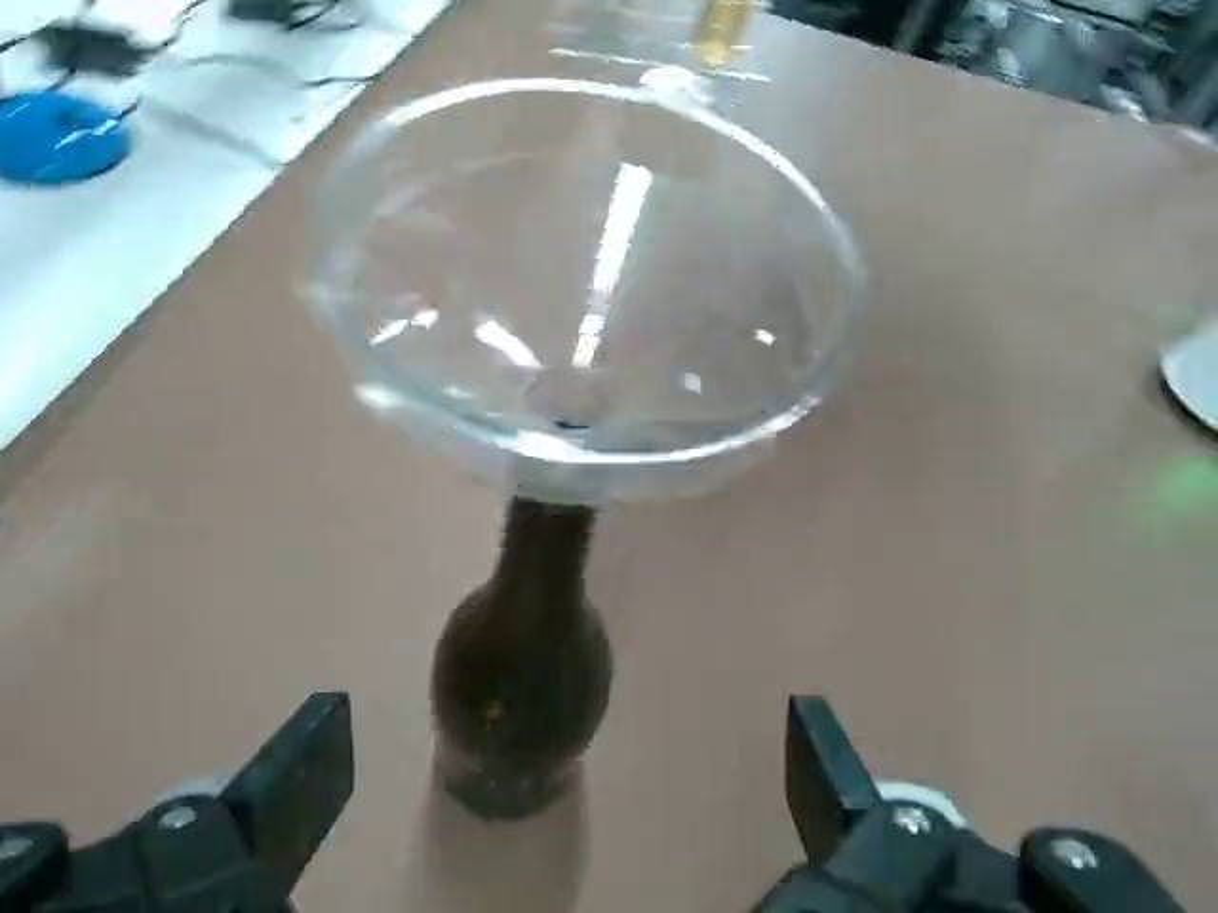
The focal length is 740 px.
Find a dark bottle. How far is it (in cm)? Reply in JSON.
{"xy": [524, 666], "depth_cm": 28.9}
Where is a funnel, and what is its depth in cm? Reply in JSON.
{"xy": [581, 286], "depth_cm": 20.3}
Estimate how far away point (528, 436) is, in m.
0.153
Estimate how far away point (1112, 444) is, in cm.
69.0
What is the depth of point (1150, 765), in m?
0.497
